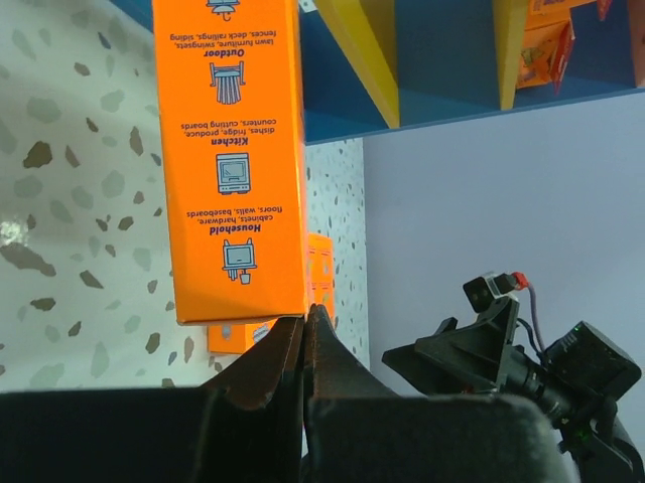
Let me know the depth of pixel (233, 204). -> Approx. 0.117 m.
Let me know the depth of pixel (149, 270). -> Approx. 0.292 m.
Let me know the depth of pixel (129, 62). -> Approx. 0.285 m.
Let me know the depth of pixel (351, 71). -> Approx. 0.524 m.
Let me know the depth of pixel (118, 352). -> Approx. 0.262 m.
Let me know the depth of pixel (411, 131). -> Approx. 0.855 m.
